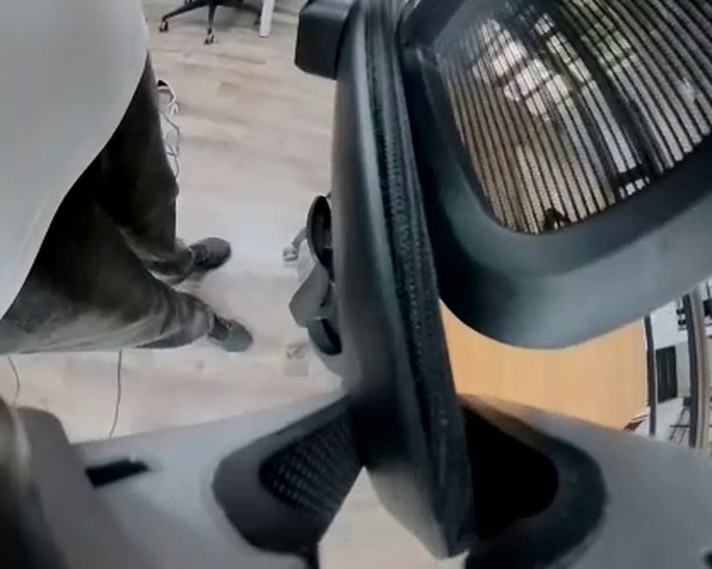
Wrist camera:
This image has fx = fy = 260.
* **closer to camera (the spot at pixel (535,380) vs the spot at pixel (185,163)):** The spot at pixel (535,380)
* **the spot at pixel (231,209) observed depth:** 107 cm
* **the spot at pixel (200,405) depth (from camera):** 89 cm
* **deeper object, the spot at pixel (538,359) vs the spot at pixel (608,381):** The spot at pixel (608,381)
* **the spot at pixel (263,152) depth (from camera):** 115 cm
